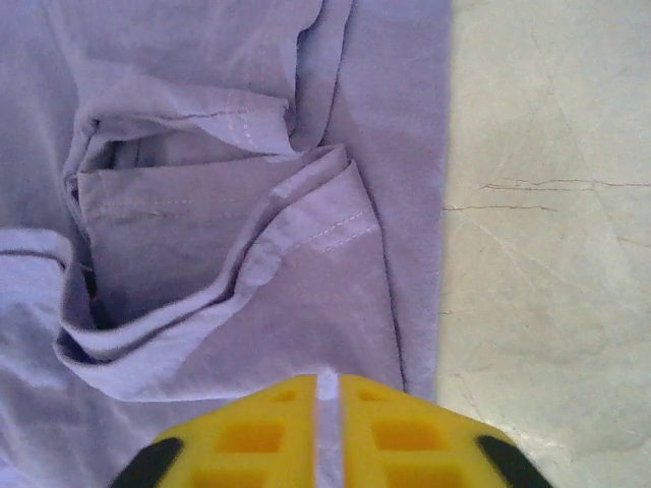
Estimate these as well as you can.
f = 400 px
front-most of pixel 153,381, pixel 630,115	pixel 630,115
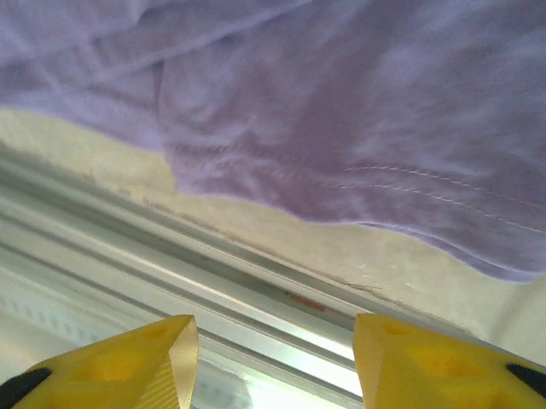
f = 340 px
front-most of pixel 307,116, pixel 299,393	pixel 307,116
